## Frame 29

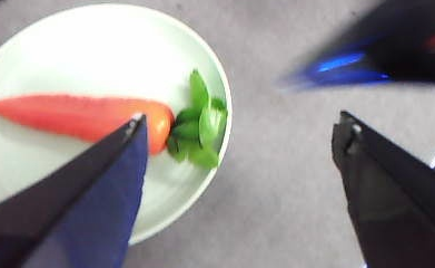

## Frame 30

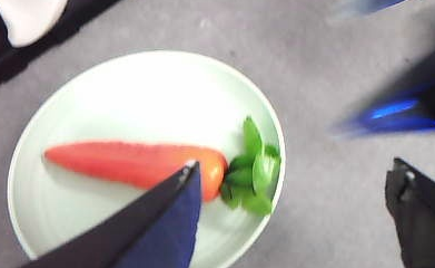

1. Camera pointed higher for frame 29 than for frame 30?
No.
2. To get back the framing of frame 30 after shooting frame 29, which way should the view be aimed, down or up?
Up.
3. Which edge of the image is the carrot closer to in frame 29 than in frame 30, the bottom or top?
Top.
